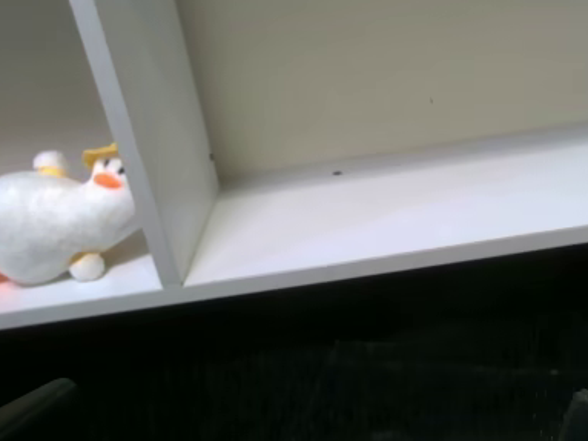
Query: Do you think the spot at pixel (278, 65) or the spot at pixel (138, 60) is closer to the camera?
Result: The spot at pixel (138, 60).
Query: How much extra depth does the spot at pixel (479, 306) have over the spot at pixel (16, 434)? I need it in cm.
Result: 30.4 cm.
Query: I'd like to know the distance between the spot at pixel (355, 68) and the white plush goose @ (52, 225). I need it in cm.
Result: 27.8 cm.
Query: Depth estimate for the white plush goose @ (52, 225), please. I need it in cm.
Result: 34.6 cm.
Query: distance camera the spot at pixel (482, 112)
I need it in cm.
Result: 47.0 cm.
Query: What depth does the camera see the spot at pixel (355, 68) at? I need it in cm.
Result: 45.1 cm.
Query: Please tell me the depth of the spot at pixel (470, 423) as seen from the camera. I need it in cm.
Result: 29.0 cm.
